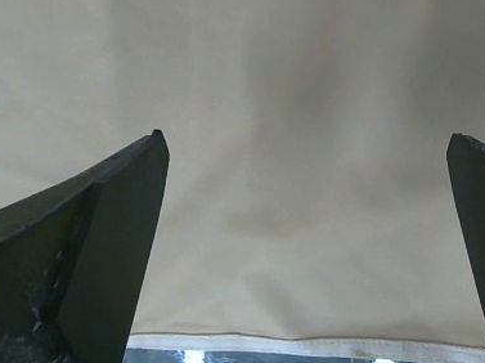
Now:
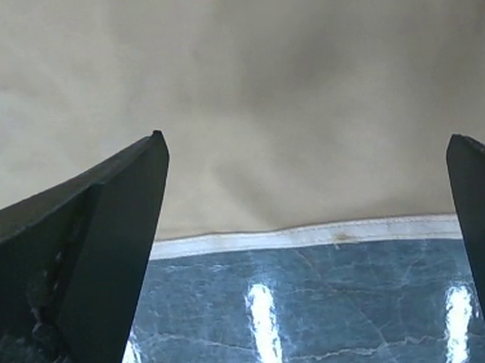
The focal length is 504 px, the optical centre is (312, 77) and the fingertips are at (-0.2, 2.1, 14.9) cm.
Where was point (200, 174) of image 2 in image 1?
[230, 282]
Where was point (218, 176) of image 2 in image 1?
[246, 286]
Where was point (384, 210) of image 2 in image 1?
[401, 333]
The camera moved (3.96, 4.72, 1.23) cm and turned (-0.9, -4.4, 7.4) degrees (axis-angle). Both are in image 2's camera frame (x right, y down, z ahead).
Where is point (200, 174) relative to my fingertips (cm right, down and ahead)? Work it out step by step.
Same point in image 1: (230, 282)
Lens distortion: small
With the camera's turn undone = (230, 282) rotated by (0.9, 4.4, -7.4) degrees = (296, 278)
Parallax in y = 278 − 174 = 104 px
Pixels from centre = 278 − 77 = 201 px
Depth = (focal length × move down − pixels from centre × move ahead) / parallax = (504 × 4.72 − 201 × 1.23) / 104 = (2378.88 − 247.23) / 104 = 2131.65 / 104 = 20.5 cm
Right of the camera = (x − centre x) × depth / focal length = (200 − 312) × 20.5 / 504 = -4.6 cm
Down from the camera = (y − centre y) × depth / focal length = (174 − 77) × 20.5 / 504 = 3.9 cm
From the fingertips = (right, down, depth) − fingertips = (-4.6, 3.9, 20.5) − (-0.2, 2.1, 14.9) = (-4.4, 1.8, 5.6) cm
Is that point where the fingertips would close? no
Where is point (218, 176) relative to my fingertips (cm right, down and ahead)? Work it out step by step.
Same point in image 1: (246, 286)
Lens distortion: small
With the camera's turn undone = (246, 286) rotated by (0.9, 4.4, -7.4) degrees = (312, 280)
Parallax in y = 280 − 176 = 104 px
Pixels from centre = 280 − 77 = 203 px
Depth = (focal length × move down − pixels from centre × move ahead) / parallax = (504 × 4.72 − 203 × 1.23) / 104 = (2378.88 − 249.69) / 104 = 2129.19 / 104 = 20.5 cm
Right of the camera = (x − centre x) × depth / focal length = (218 − 312) × 20.5 / 504 = -3.8 cm
Down from the camera = (y − centre y) × depth / focal length = (176 − 77) × 20.5 / 504 = 4.0 cm
From the fingertips = (right, down, depth) − fingertips = (-3.8, 4.0, 20.5) − (-0.2, 2.1, 14.9) = (-3.6, 1.9, 5.6) cm
Is that point where the fingertips would close? no
